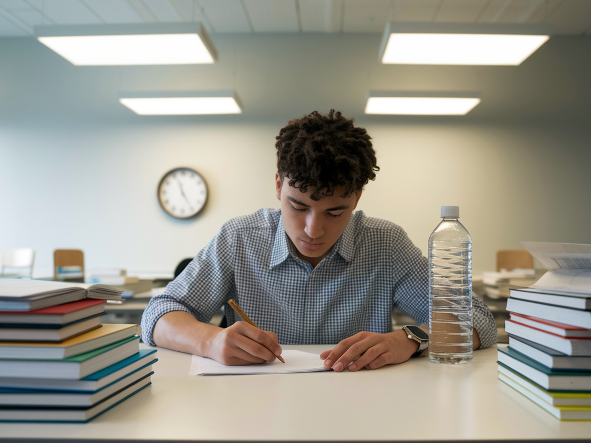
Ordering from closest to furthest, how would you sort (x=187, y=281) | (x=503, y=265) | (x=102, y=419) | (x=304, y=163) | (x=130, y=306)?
(x=102, y=419) < (x=304, y=163) < (x=187, y=281) < (x=130, y=306) < (x=503, y=265)

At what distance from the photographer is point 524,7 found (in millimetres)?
4082

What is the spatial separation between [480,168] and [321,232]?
4.15 meters

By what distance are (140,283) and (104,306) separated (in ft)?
7.42

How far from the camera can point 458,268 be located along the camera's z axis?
1078 mm

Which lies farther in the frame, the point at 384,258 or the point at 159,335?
the point at 384,258

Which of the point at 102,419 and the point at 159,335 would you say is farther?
the point at 159,335

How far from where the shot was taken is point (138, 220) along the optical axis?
16.2 feet

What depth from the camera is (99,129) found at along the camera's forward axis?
5016 millimetres

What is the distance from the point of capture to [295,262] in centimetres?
135

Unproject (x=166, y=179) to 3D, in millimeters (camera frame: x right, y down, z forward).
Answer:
(-1450, -475, 4919)

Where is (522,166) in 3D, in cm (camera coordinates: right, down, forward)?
(256, -62, 467)

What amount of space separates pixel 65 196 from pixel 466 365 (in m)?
5.13

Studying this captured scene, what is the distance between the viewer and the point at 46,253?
4991 mm

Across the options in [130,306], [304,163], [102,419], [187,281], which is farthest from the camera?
[130,306]

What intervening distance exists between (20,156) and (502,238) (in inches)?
219

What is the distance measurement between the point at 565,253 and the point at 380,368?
1.43ft

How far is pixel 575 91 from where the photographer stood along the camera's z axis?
4636 mm

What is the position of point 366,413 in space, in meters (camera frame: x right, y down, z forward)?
(0.11, 0.29, 0.64)

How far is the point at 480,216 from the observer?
467cm

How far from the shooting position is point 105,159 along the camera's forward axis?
499 centimetres

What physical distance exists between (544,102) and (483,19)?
1189 millimetres

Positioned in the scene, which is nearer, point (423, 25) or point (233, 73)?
point (423, 25)
